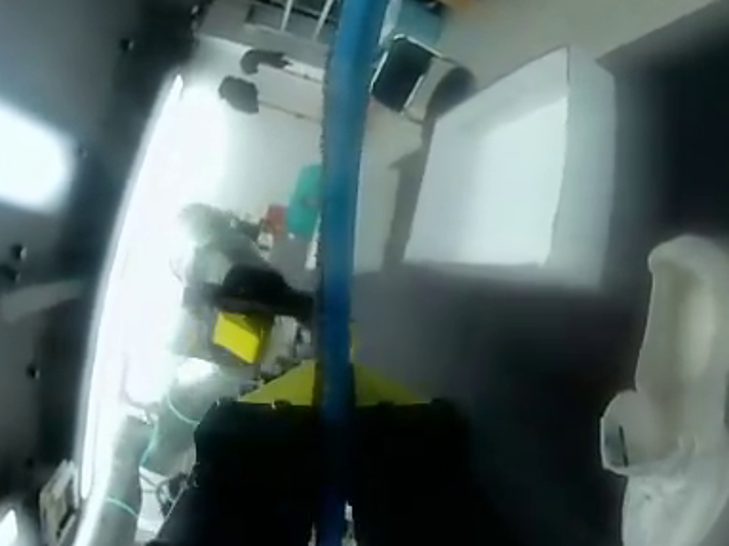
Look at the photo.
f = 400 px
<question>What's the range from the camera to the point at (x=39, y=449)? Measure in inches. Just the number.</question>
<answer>148.1</answer>
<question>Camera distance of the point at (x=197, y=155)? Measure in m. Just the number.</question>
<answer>4.247</answer>
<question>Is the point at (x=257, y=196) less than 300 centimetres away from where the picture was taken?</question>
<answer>No</answer>
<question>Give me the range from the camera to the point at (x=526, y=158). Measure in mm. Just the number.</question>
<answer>604</answer>
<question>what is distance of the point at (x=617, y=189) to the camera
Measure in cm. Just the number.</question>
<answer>41.7</answer>
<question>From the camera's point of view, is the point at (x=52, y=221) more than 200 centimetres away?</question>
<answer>Yes</answer>
